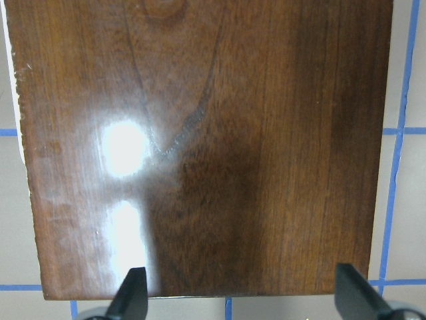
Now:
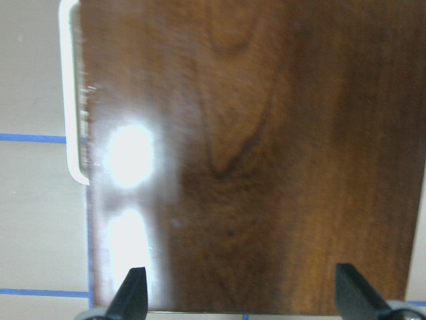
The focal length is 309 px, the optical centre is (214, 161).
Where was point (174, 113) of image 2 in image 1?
[112, 91]
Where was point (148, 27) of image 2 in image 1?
[76, 0]
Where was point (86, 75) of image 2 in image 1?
[18, 55]
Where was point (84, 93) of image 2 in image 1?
[17, 75]
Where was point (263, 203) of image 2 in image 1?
[213, 181]
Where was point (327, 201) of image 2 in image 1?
[278, 176]
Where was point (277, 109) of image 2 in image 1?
[219, 81]
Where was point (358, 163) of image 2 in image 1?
[309, 135]
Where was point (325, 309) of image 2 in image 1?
[284, 286]
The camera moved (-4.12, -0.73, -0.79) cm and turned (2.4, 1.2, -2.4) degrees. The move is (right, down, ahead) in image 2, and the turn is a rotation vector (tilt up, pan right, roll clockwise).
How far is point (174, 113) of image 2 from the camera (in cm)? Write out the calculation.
Match in image 1: (112, 91)
Lens distortion: small
Corrected for the turn = (112, 91) rotated by (-2.4, -1.2, 2.4) degrees = (108, 100)
Shift in x = 108 - 174 = -66 px
Pixels from centre = 108 - 214 = -106 px
Depth = (focal length · move right - pixels from centre · move ahead) / shift = (309 · (-4.12) - (-106) · (-0.79)) / (-66) = (-1273.08 - 83.74) / (-66) = -1356.82 / (-66) = 20.6 cm
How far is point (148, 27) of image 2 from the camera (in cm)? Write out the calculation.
Match in image 1: (76, 0)
Lens distortion: small
Corrected for the turn = (76, 0) rotated by (-2.4, -1.2, 2.4) degrees = (78, 9)
Shift in x = 78 - 148 = -70 px
Pixels from centre = 78 - 214 = -136 px
Depth = (focal length · move right - pixels from centre · move ahead) / shift = (309 · (-4.12) - (-136) · (-0.79)) / (-70) = (-1273.08 - 107.44) / (-70) = -1380.52 / (-70) = 19.7 cm
